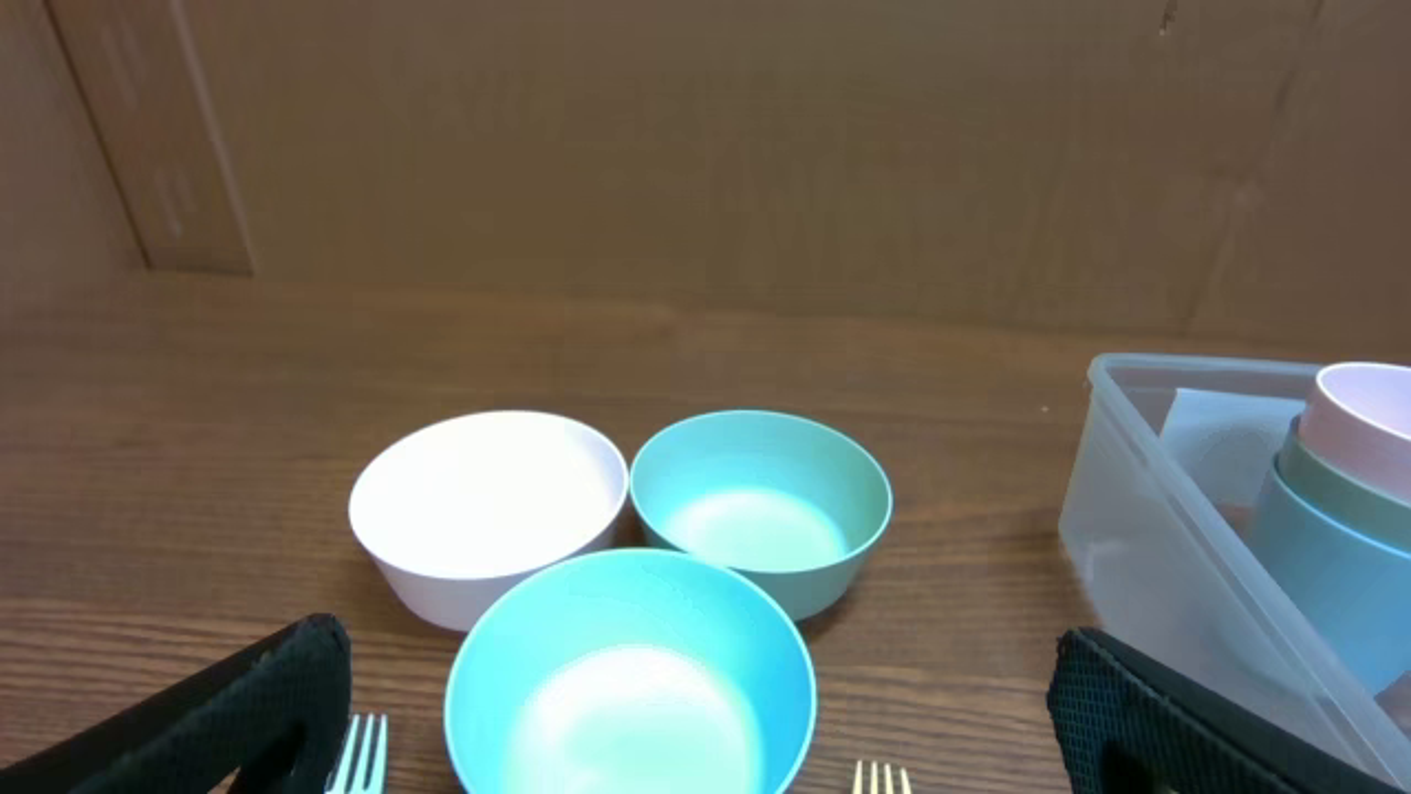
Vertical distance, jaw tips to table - 6.6 inches
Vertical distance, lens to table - 9.7 inches
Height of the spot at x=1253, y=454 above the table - 2.2 inches
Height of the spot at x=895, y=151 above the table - 5.5 inches
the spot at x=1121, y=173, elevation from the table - 5.3 inches
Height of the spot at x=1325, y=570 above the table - 2.7 inches
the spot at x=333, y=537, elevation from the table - 0.0 inches
